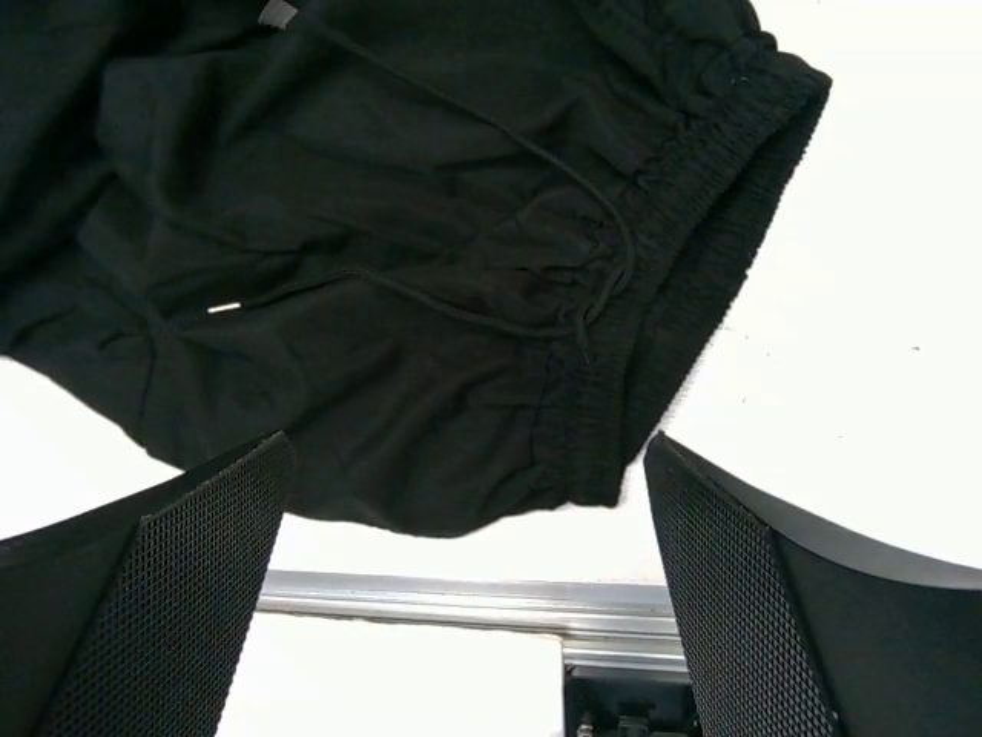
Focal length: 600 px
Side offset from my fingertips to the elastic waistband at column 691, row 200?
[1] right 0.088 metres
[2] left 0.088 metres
1
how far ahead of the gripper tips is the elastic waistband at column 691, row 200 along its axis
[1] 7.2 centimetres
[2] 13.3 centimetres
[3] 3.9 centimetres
2
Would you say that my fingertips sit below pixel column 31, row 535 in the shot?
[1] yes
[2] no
2
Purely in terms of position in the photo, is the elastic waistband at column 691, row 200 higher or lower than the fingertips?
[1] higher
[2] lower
1
